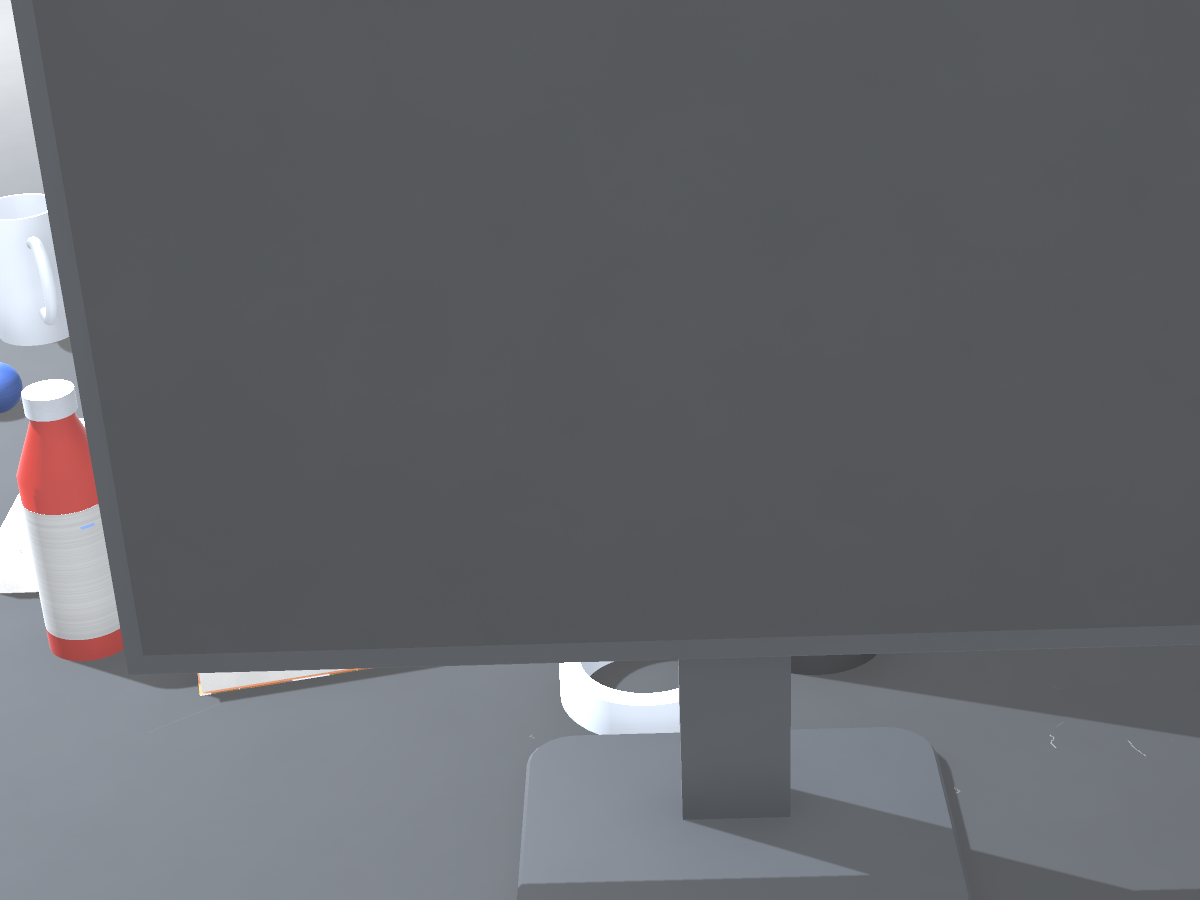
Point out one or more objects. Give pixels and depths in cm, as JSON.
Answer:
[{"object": "mug", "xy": [29, 274], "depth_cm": 160.2}]

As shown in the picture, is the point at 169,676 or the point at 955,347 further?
the point at 169,676

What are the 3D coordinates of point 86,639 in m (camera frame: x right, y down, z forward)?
(-0.308, 0.114, 1.182)

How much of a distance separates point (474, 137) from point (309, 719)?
419mm

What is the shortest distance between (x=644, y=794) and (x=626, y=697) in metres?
0.07

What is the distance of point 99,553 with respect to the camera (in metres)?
1.16

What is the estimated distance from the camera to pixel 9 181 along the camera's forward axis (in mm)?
2017

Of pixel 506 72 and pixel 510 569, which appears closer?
pixel 506 72

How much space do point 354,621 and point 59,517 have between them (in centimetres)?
28.1

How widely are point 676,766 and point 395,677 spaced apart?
196 millimetres

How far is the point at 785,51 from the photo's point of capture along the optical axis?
82.1 centimetres

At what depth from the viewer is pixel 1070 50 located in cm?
81.9

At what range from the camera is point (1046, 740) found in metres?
1.08

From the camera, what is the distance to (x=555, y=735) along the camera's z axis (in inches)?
43.28

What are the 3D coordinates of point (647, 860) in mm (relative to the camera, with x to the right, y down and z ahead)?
(24, 204, 982)

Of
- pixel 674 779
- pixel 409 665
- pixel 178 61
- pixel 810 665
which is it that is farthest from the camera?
pixel 810 665

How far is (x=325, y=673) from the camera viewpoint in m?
1.16

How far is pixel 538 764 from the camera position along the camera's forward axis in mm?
1058
